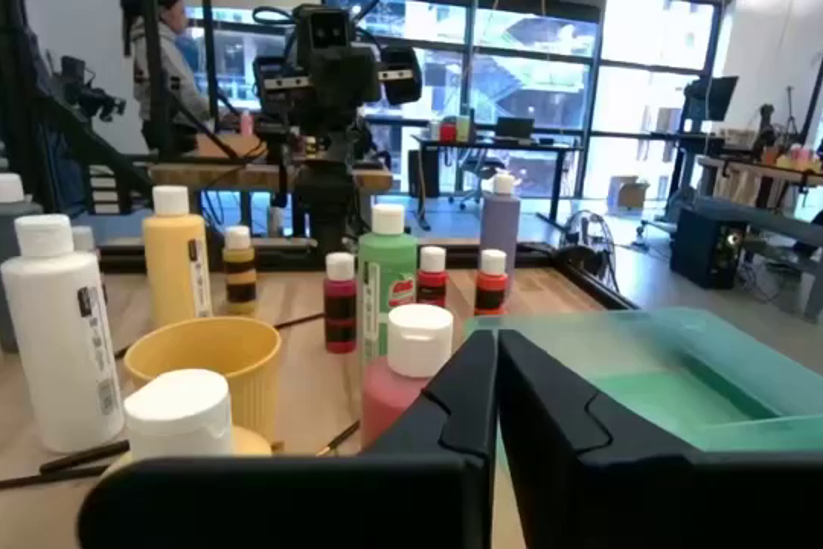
In the camera image, which way should you not move to go from the pink bottle located at <398, 374> toward the yellow bottle located at <176, 250>, right or left?
right
If the arm must stay on the far side of the yellow bottle located at <176, 250> from the green bottle located at <389, 246>, which side of the yellow bottle located at <176, 250> should it be on, right or left?
left
After rotating the image 180 degrees, would the yellow bottle located at <176, 250> be shown lower than the pink bottle located at <398, 374>?
yes
Which side of the green bottle located at <389, 246> is its far side from the gripper, left or right, as the camera sees it?
left
Were the photo printed and hung upside down on a wall, which of the pink bottle located at <398, 374> or the yellow bottle located at <176, 250> would be seen nearer the ceiling?
the pink bottle
If a cord tied at the lens exactly reached the green bottle located at <389, 246>, would it be too short for the pink bottle located at <398, 374>?
no
